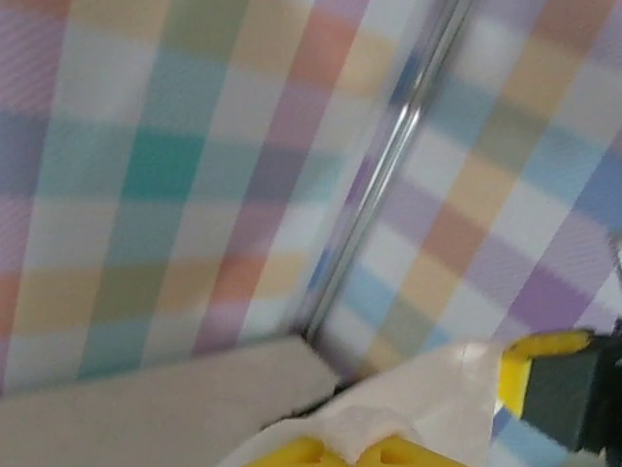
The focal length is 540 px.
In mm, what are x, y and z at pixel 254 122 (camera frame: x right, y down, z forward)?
(-69, -137, 678)

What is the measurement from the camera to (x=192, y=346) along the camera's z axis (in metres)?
0.826

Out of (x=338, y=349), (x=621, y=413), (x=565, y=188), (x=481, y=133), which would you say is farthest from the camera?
(x=338, y=349)

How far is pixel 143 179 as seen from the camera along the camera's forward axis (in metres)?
0.618

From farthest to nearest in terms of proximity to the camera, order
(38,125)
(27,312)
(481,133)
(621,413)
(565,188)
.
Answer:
(481,133), (565,188), (27,312), (38,125), (621,413)

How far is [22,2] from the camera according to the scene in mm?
456

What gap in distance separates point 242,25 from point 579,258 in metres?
0.513

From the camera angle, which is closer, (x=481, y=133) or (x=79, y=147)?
(x=79, y=147)

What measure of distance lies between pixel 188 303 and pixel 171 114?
0.945 feet

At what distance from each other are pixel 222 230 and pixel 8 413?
32.8 cm

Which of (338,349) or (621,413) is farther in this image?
(338,349)

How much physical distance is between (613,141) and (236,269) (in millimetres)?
542

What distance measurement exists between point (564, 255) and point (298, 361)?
17.78 inches

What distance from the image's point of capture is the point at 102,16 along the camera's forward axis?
0.500 m

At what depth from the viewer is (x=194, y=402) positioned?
72.6 cm

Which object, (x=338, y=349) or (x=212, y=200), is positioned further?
(x=338, y=349)

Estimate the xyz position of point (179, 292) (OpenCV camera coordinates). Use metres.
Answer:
(-0.180, 0.082, 0.749)

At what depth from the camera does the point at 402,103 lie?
837 mm

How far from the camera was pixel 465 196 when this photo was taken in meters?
0.804

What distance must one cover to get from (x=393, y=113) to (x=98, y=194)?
0.461m

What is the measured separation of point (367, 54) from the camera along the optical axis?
0.741 m

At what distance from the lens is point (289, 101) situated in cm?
69.5

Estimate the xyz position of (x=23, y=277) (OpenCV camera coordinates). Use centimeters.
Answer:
(-30.6, 4.8, 58.6)
